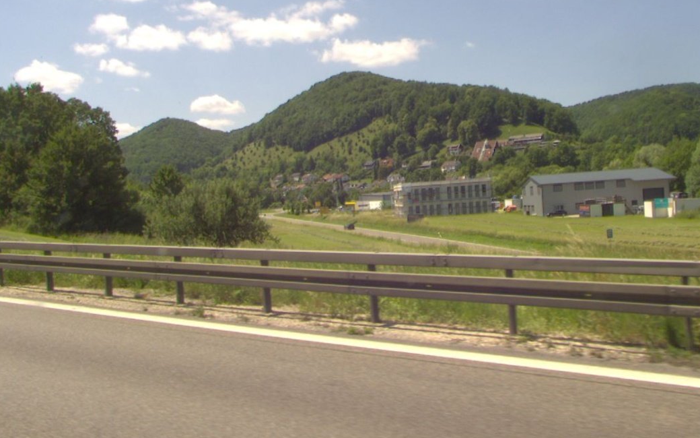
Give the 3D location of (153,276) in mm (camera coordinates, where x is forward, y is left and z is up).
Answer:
(11354, 3339, -936)

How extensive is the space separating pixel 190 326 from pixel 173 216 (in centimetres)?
4785

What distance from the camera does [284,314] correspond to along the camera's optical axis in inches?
402

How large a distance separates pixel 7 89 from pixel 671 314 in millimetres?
84957

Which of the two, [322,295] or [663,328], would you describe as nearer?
[663,328]

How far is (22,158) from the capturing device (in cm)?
6573

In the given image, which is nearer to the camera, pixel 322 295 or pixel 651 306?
pixel 651 306

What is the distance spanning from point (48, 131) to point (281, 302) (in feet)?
241

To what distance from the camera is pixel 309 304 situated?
10.7 m

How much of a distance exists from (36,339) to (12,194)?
62.6 m

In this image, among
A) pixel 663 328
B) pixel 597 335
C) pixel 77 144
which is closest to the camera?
pixel 663 328

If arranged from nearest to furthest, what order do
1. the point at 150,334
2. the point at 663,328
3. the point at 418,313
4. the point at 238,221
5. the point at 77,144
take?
the point at 663,328
the point at 150,334
the point at 418,313
the point at 238,221
the point at 77,144

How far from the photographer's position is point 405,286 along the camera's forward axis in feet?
28.3

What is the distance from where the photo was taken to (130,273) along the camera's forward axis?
11717 mm

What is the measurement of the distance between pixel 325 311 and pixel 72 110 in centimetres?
7466

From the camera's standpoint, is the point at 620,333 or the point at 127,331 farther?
the point at 127,331

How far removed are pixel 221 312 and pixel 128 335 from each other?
2.03 meters

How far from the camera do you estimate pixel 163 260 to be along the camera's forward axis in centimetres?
1367

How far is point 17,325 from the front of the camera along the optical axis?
370 inches

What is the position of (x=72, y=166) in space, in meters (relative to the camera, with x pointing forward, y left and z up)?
(60.49, 25.12, 4.57)

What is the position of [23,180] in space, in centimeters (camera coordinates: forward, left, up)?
(6576, 3211, 369)

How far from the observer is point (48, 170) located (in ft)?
196

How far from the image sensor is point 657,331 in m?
7.60
